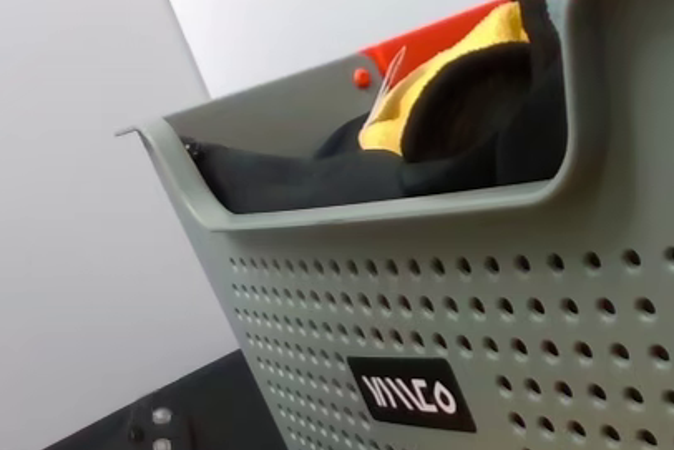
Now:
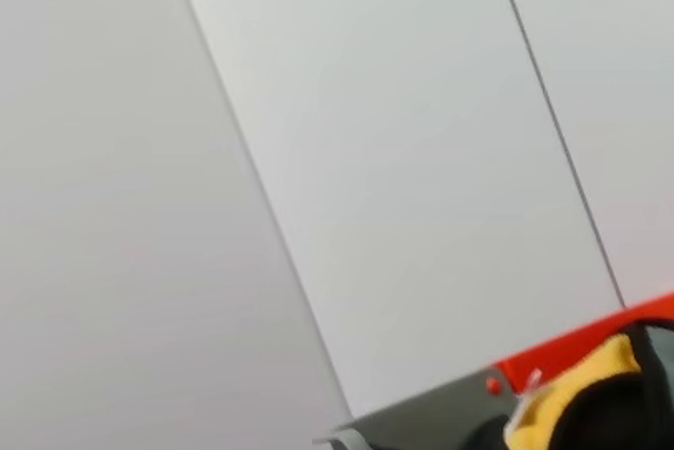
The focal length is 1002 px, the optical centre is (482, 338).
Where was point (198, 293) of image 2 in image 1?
out of view
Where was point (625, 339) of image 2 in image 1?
[514, 6]
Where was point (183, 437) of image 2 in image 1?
[16, 144]
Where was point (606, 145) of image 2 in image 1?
out of view
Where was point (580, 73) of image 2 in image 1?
out of view
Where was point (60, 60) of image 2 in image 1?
out of view
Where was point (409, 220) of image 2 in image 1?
out of view
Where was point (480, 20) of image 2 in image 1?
out of view
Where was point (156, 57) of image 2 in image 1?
out of view
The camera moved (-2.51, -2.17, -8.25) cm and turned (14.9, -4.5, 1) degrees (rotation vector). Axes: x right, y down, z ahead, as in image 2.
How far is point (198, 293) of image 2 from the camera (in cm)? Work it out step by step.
Match in image 1: out of view, so can't triangulate
Depth by eye ≈ 88.0 cm
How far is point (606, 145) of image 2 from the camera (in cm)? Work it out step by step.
Match in image 1: out of view, so can't triangulate
Depth by eye ≈ 63.6 cm
